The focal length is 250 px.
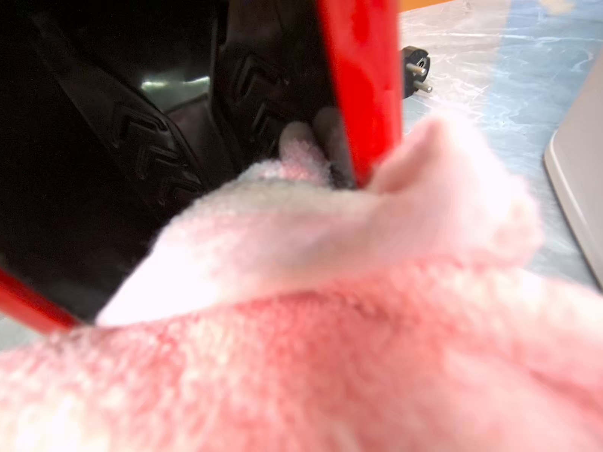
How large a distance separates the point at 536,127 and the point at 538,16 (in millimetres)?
217

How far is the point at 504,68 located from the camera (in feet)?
0.784

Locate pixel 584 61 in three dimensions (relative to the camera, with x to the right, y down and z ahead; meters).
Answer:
(0.227, -0.123, 0.217)

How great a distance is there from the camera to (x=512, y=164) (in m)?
0.164

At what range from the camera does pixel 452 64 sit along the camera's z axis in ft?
0.880

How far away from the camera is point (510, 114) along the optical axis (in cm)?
19.5

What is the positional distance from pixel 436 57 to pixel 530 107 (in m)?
0.132

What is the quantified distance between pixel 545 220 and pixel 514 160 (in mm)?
48

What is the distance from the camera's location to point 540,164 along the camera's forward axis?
0.159m

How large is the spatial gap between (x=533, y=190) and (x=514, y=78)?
0.136 meters

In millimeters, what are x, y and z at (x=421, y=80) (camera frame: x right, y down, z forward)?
(109, -125, 238)

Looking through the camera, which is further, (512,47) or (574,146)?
(512,47)

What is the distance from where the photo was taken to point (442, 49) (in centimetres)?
29.5

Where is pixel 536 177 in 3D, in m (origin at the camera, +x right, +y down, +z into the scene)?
(0.134, -0.026, 0.154)

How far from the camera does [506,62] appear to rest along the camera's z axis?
24.5 centimetres

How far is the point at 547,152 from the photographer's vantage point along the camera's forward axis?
15.8 cm

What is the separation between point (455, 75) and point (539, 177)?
14.9 centimetres

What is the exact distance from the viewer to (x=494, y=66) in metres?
0.245
